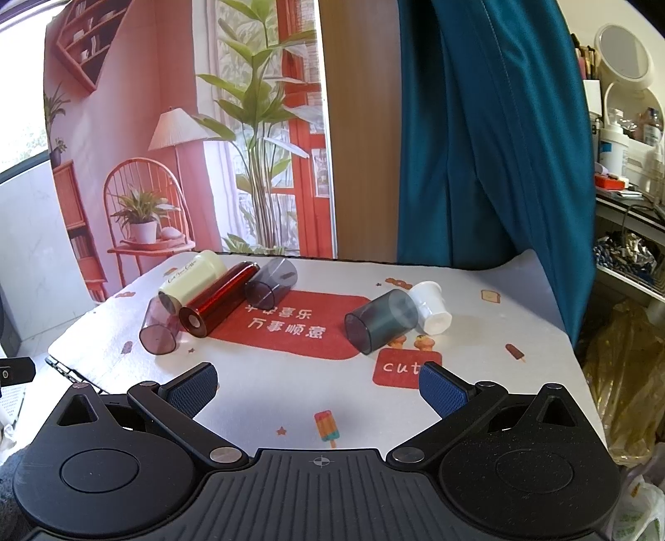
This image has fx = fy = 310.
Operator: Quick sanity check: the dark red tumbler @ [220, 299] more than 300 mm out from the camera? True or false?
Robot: True.
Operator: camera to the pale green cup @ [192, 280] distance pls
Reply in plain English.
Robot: The camera is 560 mm from the pale green cup @ [192, 280].
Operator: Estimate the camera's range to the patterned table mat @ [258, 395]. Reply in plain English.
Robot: Roughly 386 mm from the viewpoint.
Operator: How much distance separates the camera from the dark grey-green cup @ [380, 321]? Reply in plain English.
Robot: Estimated at 425 mm.
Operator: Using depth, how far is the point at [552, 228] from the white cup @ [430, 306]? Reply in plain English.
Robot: Best guess: 235 mm.
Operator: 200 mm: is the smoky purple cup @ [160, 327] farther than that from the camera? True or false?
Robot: True.
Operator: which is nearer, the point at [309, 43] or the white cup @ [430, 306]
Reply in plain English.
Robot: Going with the white cup @ [430, 306].
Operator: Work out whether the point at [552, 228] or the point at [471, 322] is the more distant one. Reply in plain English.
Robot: My answer is the point at [471, 322].
